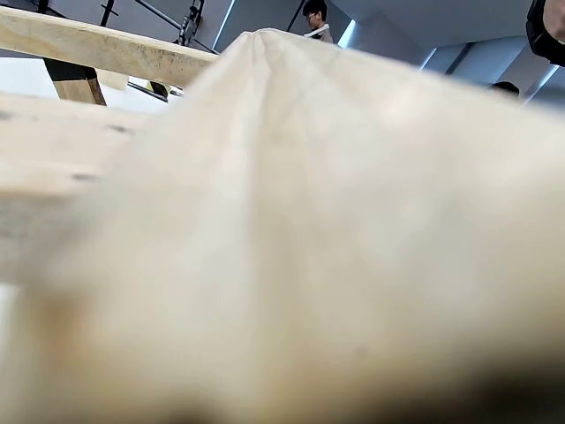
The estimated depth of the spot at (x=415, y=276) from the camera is 65mm.
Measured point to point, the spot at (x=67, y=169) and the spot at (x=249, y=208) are 41mm apart.
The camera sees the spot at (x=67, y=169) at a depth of 58mm.
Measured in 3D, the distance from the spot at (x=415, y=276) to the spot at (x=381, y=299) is 11mm.
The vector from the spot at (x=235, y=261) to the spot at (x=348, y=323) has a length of 29mm.
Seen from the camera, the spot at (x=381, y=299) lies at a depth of 61mm.
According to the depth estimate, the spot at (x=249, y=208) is 75mm from the camera.
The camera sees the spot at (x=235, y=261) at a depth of 63mm.
